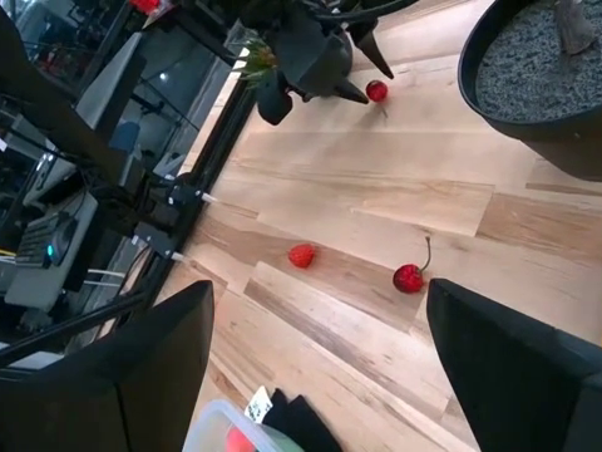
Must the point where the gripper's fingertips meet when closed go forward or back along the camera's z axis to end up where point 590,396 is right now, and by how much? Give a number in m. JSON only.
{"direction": "back", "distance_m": 0.052}

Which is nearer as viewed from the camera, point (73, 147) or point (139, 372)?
point (139, 372)

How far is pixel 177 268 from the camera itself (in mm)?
632

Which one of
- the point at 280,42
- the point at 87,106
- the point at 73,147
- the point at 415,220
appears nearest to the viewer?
the point at 415,220

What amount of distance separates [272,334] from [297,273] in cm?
6.8

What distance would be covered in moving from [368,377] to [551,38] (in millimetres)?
255

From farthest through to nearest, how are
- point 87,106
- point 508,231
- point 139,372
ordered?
1. point 87,106
2. point 508,231
3. point 139,372

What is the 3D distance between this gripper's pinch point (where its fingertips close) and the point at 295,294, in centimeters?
31.2

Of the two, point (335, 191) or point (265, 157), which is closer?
point (335, 191)

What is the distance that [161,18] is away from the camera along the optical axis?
2.261 m

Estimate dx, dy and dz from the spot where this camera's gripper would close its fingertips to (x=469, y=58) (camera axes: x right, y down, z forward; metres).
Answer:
(0.098, -0.124, 0.148)

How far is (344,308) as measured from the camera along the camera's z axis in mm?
364

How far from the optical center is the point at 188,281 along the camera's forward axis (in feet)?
1.930

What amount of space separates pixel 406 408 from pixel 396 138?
0.247 m

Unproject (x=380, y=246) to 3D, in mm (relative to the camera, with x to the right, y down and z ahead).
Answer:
(70, 18, 365)

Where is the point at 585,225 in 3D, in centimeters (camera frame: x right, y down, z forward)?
(17.7, 0.0, 25.8)

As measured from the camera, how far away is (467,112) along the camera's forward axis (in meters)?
0.360

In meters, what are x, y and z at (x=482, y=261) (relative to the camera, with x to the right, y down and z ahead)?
(0.129, 0.026, 0.294)

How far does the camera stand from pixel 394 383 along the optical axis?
0.301m

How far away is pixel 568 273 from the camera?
25.3 cm

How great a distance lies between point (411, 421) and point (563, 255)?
5.78 inches

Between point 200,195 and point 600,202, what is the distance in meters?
0.523

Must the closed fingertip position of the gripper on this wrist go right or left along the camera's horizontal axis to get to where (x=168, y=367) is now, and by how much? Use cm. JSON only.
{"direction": "left", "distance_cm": 3.2}

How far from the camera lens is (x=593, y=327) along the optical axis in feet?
0.762

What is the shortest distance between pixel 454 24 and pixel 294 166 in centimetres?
23.3

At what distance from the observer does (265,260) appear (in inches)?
18.89

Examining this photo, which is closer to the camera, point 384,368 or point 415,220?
point 384,368
